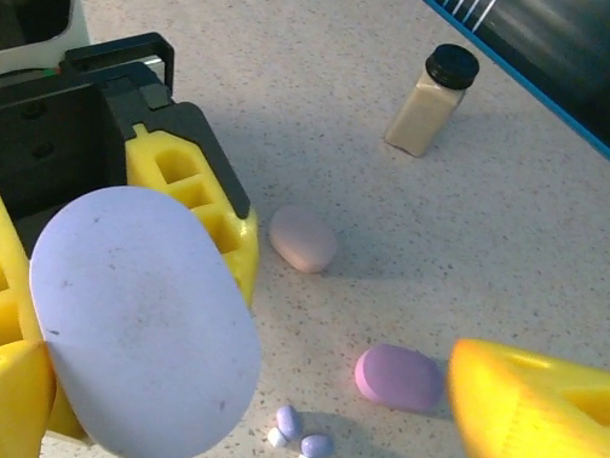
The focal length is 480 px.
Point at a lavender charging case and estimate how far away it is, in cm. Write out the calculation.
Location: (145, 322)
Endpoints: (82, 196), (203, 452)
Apparent span = √((203 - 82)² + (452 - 196)²) = 283 px
Physical span ≈ 5.7 cm
Distance = focal length · physical span / apparent span = 480 · 5.7 / 283 = 9.7 cm
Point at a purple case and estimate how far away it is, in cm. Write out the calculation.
Location: (400, 375)
Endpoints: (394, 408), (406, 348)
Apparent span = √((406 - 394)² + (408 - 348)²) = 61 px
Physical span ≈ 4.1 cm
Distance = focal length · physical span / apparent span = 480 · 4.1 / 61 = 32.3 cm
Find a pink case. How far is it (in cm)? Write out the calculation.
Location: (304, 238)
Endpoints: (275, 211), (328, 264)
Apparent span = √((328 - 275)² + (264 - 211)²) = 75 px
Physical span ≈ 6.0 cm
Distance = focal length · physical span / apparent span = 480 · 6.0 / 75 = 38.4 cm
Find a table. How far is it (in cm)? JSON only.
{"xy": [339, 51], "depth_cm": 54.8}
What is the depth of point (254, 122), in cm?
47.2
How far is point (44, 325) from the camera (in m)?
0.089
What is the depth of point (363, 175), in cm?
45.3
